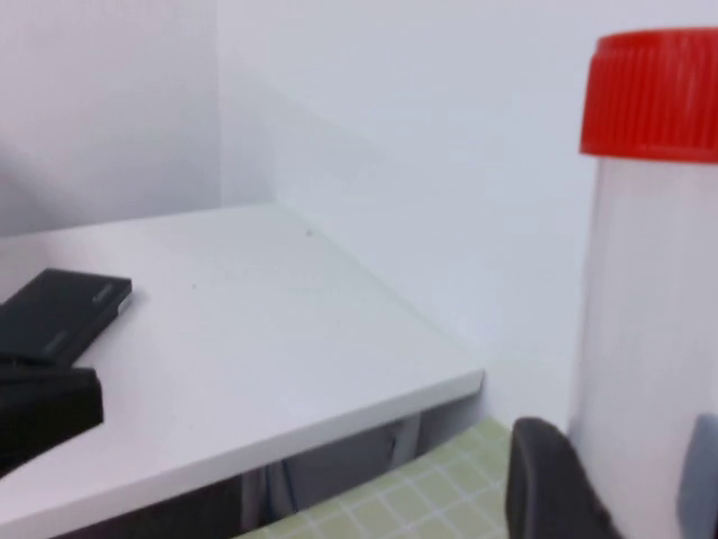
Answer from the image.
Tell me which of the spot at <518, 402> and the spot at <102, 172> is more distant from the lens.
The spot at <102, 172>
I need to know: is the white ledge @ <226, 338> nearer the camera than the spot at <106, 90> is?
Yes
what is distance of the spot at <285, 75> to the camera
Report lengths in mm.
1041 mm
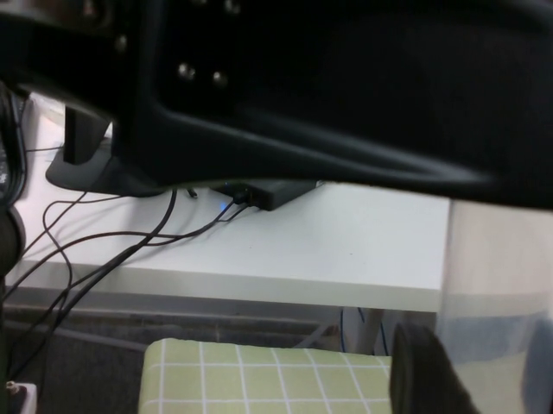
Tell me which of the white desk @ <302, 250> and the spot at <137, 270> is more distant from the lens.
The white desk @ <302, 250>
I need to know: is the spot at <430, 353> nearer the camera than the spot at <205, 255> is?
Yes
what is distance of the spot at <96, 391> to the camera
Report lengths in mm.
1422 mm
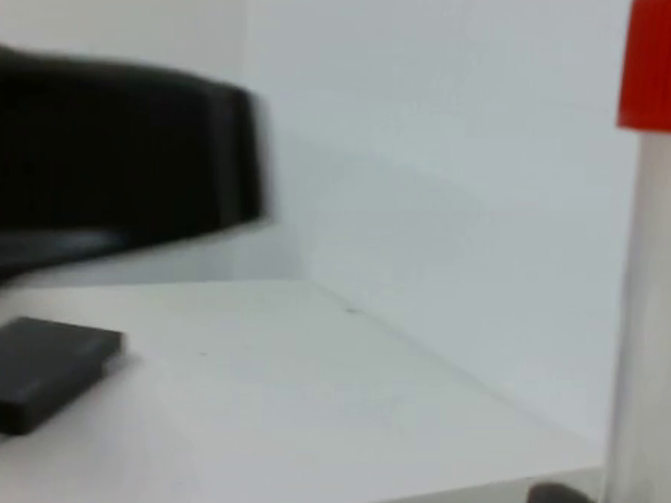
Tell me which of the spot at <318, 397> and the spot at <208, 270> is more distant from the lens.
The spot at <208, 270>
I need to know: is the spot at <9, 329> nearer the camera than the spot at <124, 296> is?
Yes
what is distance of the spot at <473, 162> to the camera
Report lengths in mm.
859 mm
